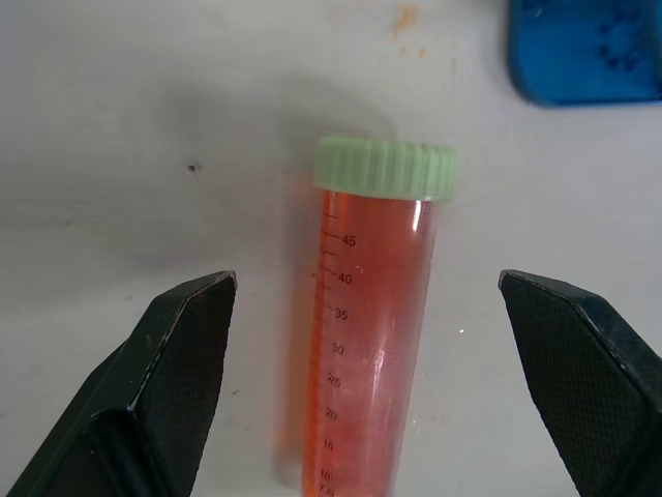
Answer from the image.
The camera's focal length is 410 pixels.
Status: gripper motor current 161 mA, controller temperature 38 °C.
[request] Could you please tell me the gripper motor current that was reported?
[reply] The reported gripper motor current is 161 mA.
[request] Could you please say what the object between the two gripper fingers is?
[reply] A capped, graduated plastic tube
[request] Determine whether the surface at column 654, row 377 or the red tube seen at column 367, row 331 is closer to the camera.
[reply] the surface at column 654, row 377
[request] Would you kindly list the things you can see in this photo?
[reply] I can see a capped tube of reddish liquid, part of a blue plastic-looking item, two dark gripper fingers and a pale surface with a few specks.
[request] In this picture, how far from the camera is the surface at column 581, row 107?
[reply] 13.0 centimetres
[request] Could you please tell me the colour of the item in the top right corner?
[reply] It is blue.
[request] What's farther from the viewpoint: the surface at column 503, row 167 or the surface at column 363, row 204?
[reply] the surface at column 503, row 167
